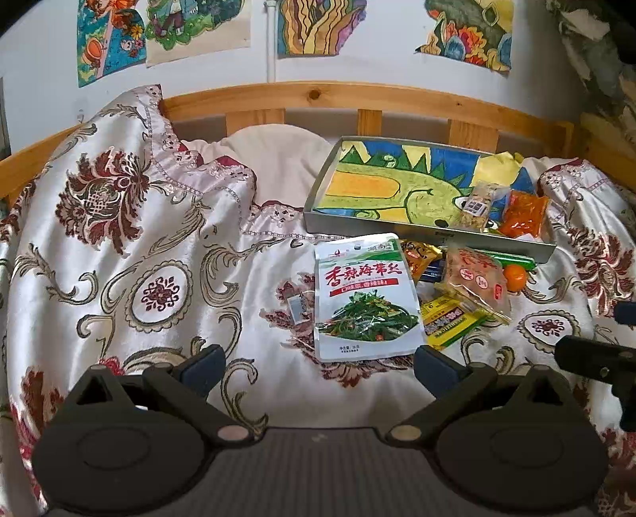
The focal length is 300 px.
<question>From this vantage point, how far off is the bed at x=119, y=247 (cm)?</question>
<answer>Somewhere near 28.3cm.</answer>
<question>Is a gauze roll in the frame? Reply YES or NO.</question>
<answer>NO</answer>
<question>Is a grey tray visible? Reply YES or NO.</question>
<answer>YES</answer>
